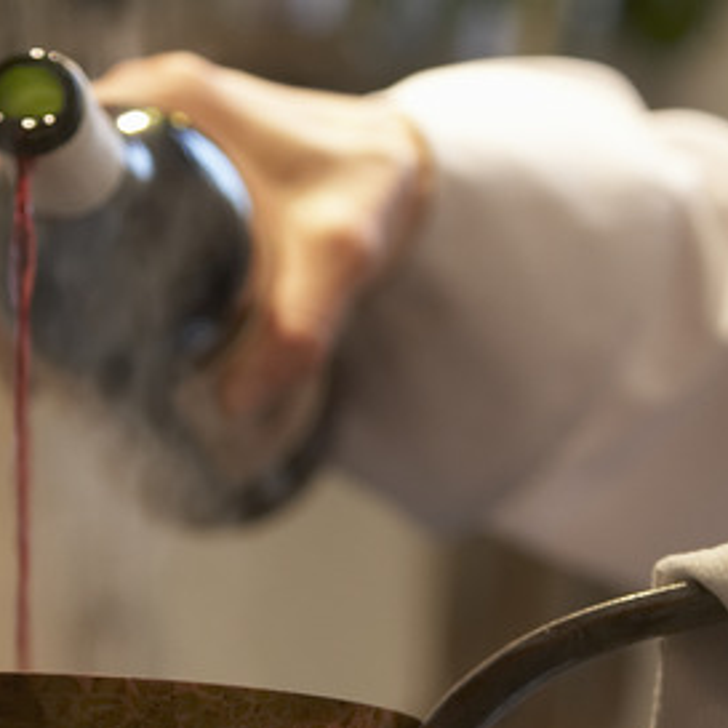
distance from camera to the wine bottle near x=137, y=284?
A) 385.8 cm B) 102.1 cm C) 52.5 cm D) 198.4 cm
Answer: B
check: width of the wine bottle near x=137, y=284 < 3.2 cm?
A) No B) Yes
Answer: A
